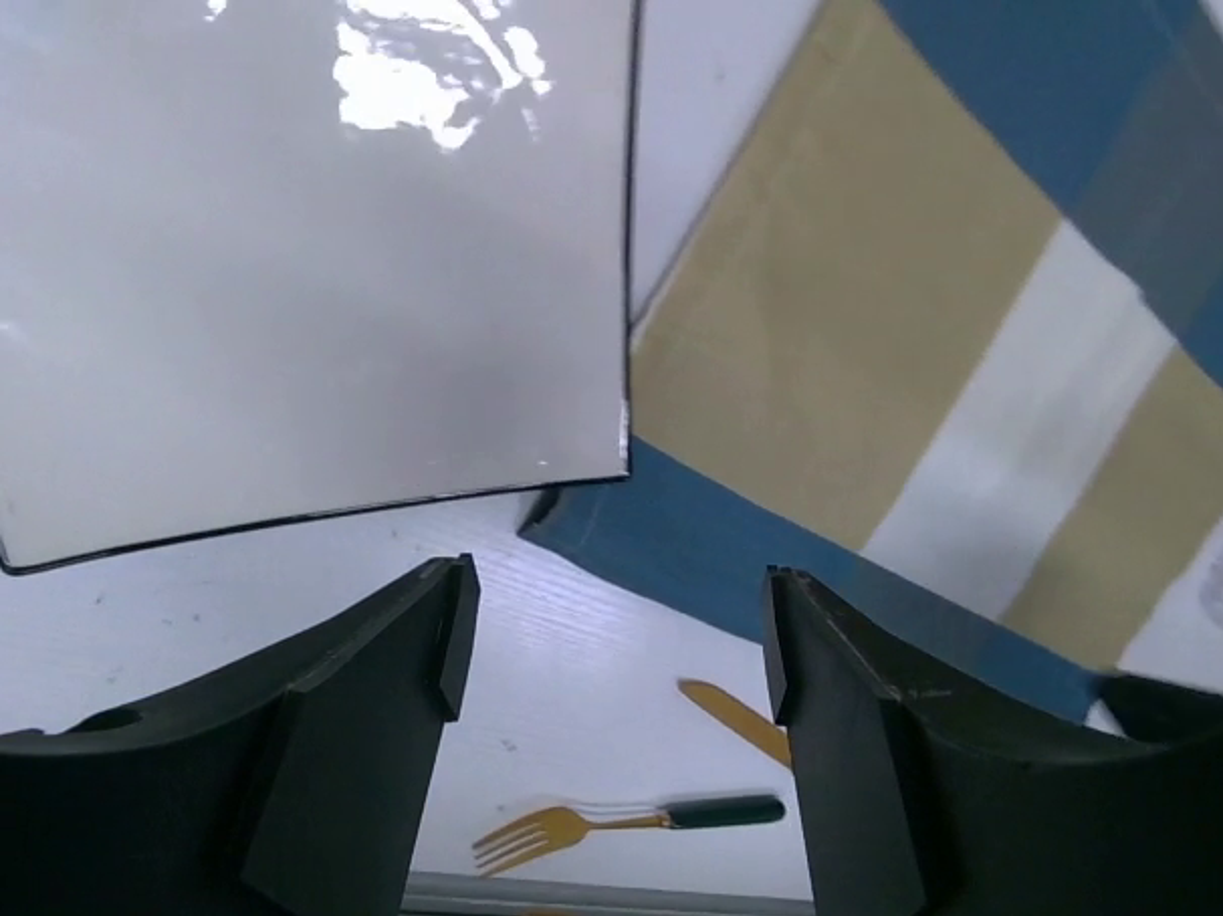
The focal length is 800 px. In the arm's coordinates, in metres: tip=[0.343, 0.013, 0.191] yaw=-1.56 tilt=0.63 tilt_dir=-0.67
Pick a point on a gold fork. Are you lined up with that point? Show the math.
Gold fork: pixel (545, 832)
Going straight down, the gripper lands at: (436, 365)
Gap right in the image ≈ 0.033 m
Gap up in the image ≈ -0.255 m
Image right, in the arm's axes = (cos(yaw), sin(yaw)) = (cos(-1.56), sin(-1.56)) = (0.011, -1.000)
Image up, in the arm's axes = (-sin(yaw), cos(yaw)) = (1.000, 0.011)
Move = gap right · image right + gap up · image up = 0.033 · (0.011, -1.000) + (-0.255) · (1.000, 0.011) = (-0.255, -0.036) m
New position = tip + move = (0.343, 0.013) + (-0.255, -0.036) = (0.088, -0.023) m
Distance to move = √((-0.255)² + (-0.036)²) = 0.258 m
Lined up (within 0.02 m)? 0.258 ≥ 0.02, so no
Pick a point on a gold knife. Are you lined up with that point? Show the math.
Gold knife: pixel (711, 697)
Going straight down, the gripper lands at: (436, 365)
Gap right in the image ≈ 0.128 m
Gap up in the image ≈ -0.195 m
Image right, in the arm's axes = (cos(yaw), sin(yaw)) = (cos(-1.56), sin(-1.56)) = (0.011, -1.000)
Image up, in the arm's axes = (-sin(yaw), cos(yaw)) = (1.000, 0.011)
Move = gap right · image right + gap up · image up = 0.128 · (0.011, -1.000) + (-0.195) · (1.000, 0.011) = (-0.194, -0.130) m
New position = tip + move = (0.343, 0.013) + (-0.194, -0.130) = (0.149, -0.117) m
Distance to move = √((-0.194)² + (-0.130)²) = 0.234 m
Lined up (within 0.02 m)? 0.234 ≥ 0.02, so no
